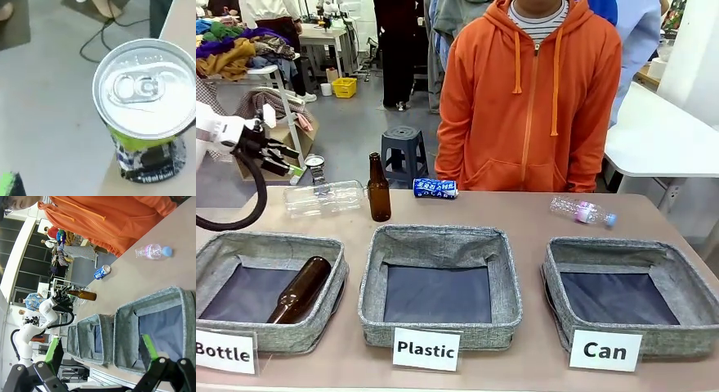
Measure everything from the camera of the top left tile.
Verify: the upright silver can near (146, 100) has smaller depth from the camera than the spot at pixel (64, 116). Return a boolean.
True

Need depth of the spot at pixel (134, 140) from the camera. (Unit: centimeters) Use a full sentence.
The spot at pixel (134, 140) is at a depth of 14.6 cm.

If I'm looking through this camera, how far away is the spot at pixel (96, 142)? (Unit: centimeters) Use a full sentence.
The camera sees the spot at pixel (96, 142) at a depth of 117.7 cm.

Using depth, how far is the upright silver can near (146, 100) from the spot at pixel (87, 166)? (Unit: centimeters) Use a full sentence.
The segment joining the upright silver can near (146, 100) and the spot at pixel (87, 166) has a length of 102.3 cm.

